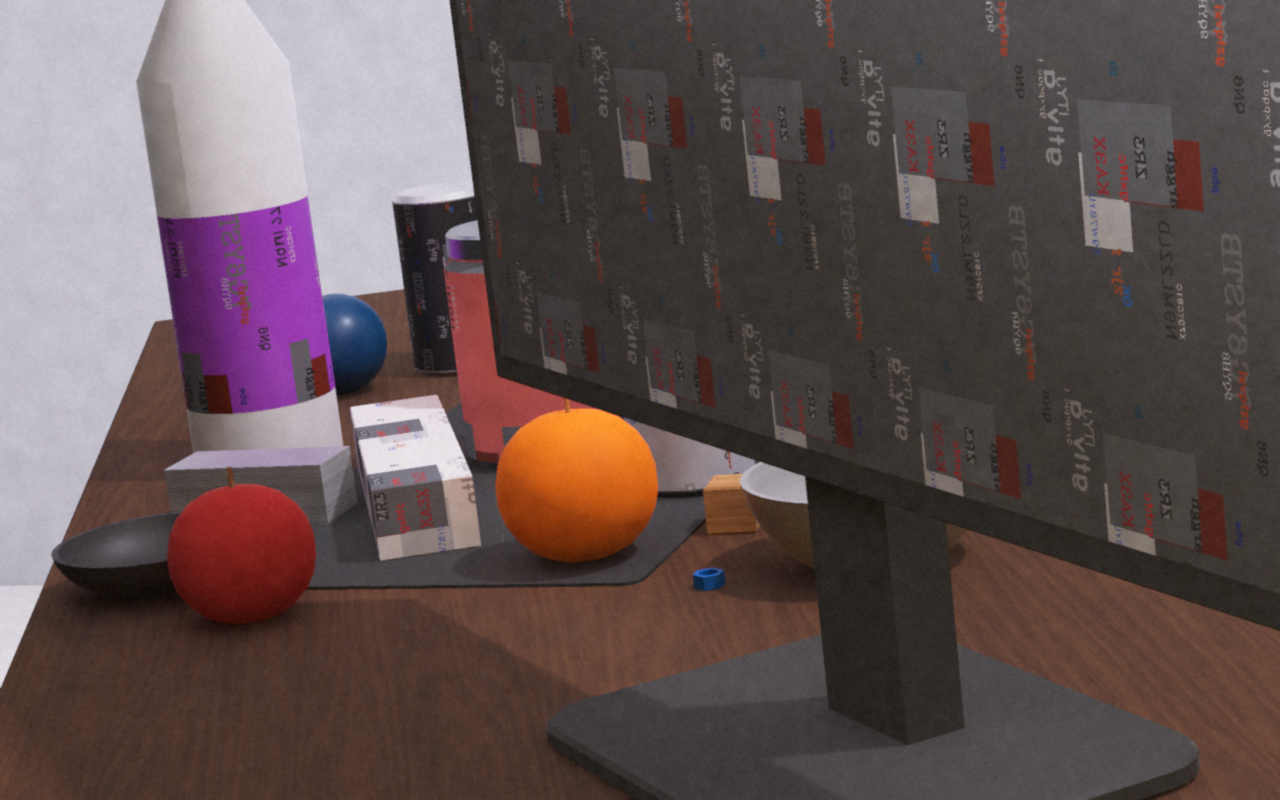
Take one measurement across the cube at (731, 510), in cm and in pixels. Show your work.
True size ≈ 2.9 cm
Edge pixels: (727, 475), (734, 533)
Size in pixels = sqrt((734 - 727)^2 + (533 - 475)^2) = 58 px
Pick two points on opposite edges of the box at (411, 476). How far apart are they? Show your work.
True size ≈ 5.3 cm
Edge pixels: (362, 484), (468, 468)
Size in pixels = sqrt((468 - 362)^2 + (484 - 468)^2) = 107 px
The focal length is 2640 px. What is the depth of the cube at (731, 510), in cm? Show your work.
Depth = focal length * true size / size in pixels = 2640 * 2.9 / 58 = 132.0 cm
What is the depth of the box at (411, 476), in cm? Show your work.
Depth = focal length * true size / size in pixels = 2640 * 5.3 / 107 = 130.8 cm
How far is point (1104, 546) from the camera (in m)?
0.805
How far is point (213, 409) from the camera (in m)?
1.526
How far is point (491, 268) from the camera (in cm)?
118.6
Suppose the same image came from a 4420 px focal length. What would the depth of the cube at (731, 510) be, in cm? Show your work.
Depth = focal length * true size / size in pixels = 4420 * 2.9 / 58 = 221.0 cm
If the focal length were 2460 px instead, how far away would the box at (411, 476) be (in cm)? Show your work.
Depth = focal length * true size / size in pixels = 2460 * 5.3 / 107 = 121.9 cm
